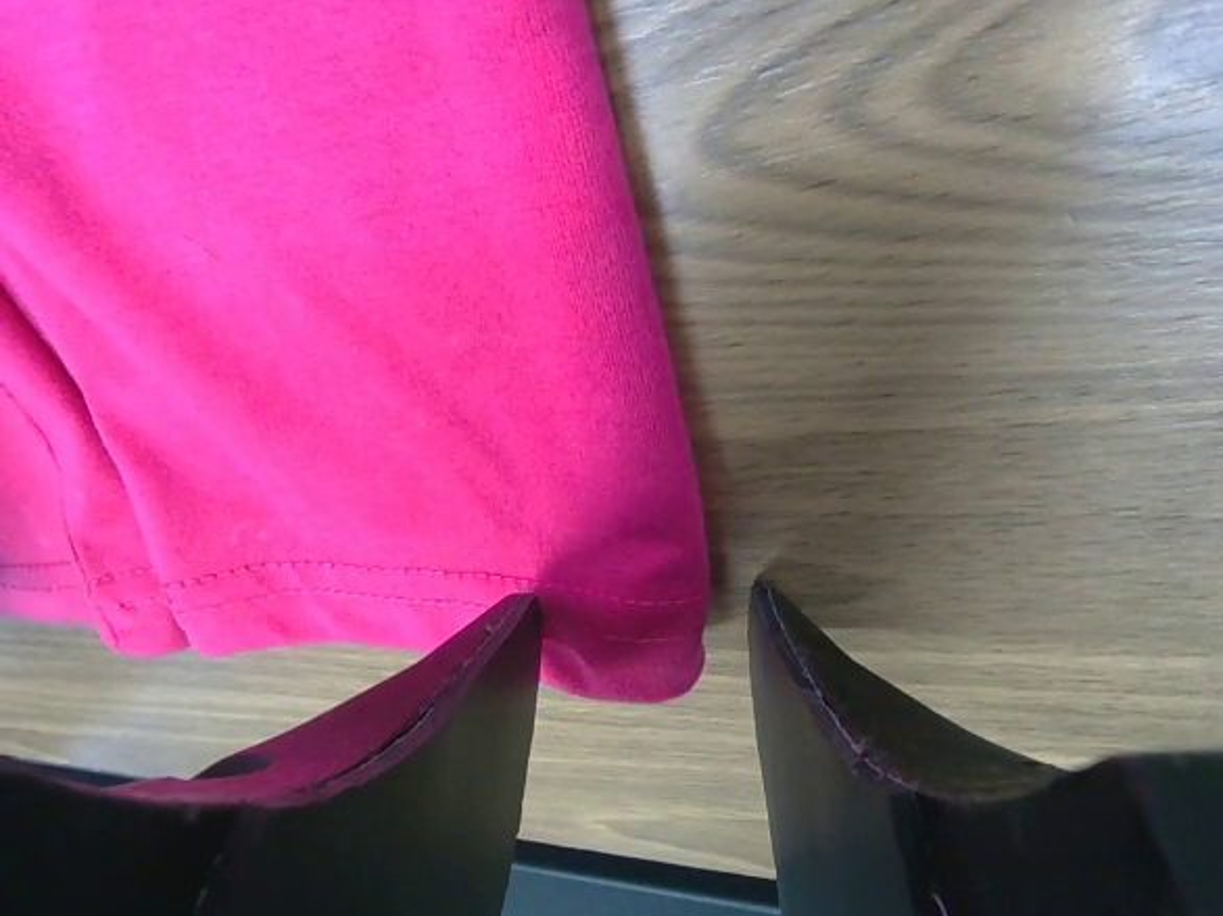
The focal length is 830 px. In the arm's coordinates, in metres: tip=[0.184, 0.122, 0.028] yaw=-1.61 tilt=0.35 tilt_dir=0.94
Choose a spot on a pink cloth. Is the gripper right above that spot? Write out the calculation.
Pink cloth: at (337, 372)
Where the gripper would land: (643, 609)
Error right in the image ≈ -0.056 m
Error up in the image ≈ 0.039 m
Image right, in the arm's axes = (cos(yaw), sin(yaw)) = (cos(-1.61), sin(-1.61)) = (-0.039, -0.999)
Image up, in the arm's axes = (-sin(yaw), cos(yaw)) = (0.999, -0.039)
Move = error right * image right + error up * image up = -0.056 * (-0.039, -0.999) + 0.039 * (0.999, -0.039) = (0.041, 0.054) m
New position = tip + move = (0.184, 0.122) + (0.041, 0.054) = (0.225, 0.176) m
Length of the move = sqrt(0.041^2 + 0.054^2) = 0.068 m
Lined up (within 0.02 m)? 0.068 >= 0.02, so no
